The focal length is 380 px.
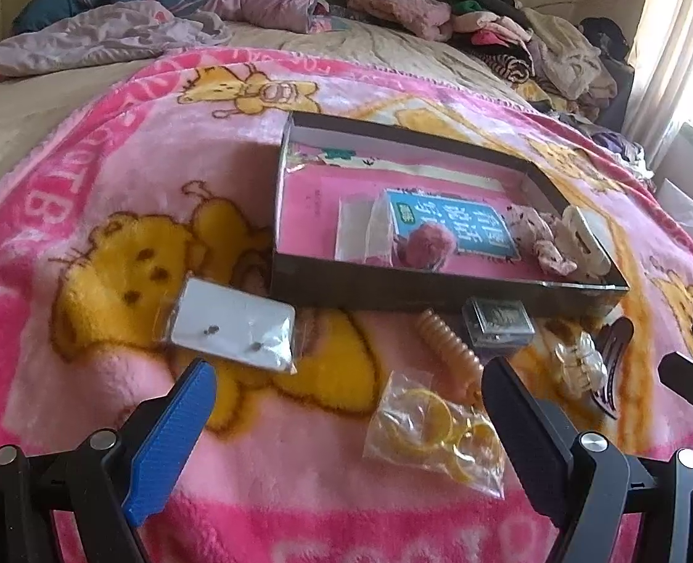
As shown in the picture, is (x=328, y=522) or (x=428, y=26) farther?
(x=428, y=26)

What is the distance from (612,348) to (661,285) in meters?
0.22

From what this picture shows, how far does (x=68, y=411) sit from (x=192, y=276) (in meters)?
0.12

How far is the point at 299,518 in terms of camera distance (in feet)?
0.50

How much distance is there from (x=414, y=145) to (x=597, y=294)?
252 mm

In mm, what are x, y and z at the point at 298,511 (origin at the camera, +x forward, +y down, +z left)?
(154, 108, 22)

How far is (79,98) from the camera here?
1.447 ft

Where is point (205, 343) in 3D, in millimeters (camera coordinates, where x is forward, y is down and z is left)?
(187, 33, 73)

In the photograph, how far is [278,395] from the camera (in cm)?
19.3

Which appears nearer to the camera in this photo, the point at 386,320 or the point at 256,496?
the point at 256,496

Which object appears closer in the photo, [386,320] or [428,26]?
[386,320]

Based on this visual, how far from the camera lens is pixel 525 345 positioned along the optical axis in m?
0.23

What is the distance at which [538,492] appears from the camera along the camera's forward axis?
0.225 ft

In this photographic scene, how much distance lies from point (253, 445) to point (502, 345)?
0.16 meters

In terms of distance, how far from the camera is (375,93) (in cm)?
58.9

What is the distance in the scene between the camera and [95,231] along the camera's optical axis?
0.25m

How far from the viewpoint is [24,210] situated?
0.775 feet
